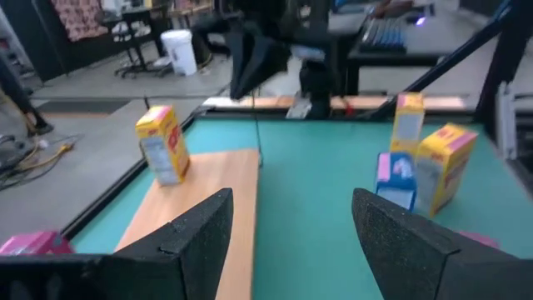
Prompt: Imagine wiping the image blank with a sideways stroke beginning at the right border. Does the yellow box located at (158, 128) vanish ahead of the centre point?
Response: no

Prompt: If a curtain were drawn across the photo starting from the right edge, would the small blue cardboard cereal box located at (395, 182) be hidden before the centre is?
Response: yes

